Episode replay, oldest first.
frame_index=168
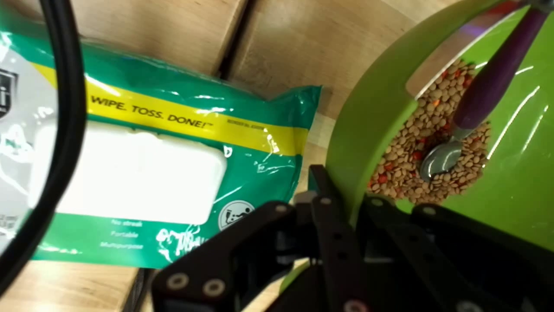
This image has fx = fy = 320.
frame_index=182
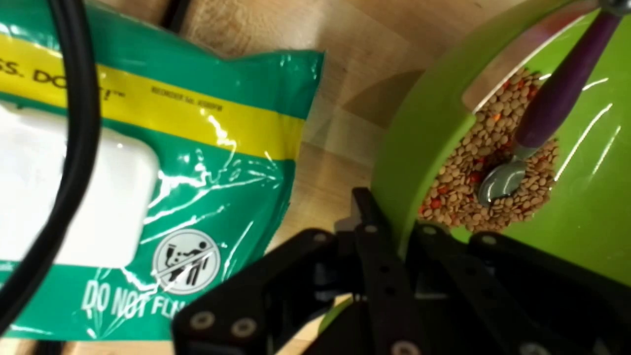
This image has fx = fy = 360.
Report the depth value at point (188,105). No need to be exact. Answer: 146 mm.
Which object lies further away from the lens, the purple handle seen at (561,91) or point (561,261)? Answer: The purple handle seen at (561,91).
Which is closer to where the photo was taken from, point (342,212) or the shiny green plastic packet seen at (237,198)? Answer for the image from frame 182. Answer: The shiny green plastic packet seen at (237,198).
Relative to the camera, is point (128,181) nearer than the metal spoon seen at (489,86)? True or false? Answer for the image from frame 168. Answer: False.
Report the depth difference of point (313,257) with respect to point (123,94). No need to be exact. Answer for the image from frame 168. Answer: -67 mm.
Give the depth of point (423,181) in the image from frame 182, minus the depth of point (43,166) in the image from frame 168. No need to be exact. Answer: -66 mm.
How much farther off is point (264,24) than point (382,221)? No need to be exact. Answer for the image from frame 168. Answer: 129 mm.
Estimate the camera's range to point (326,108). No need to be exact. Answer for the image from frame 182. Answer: 215 mm.
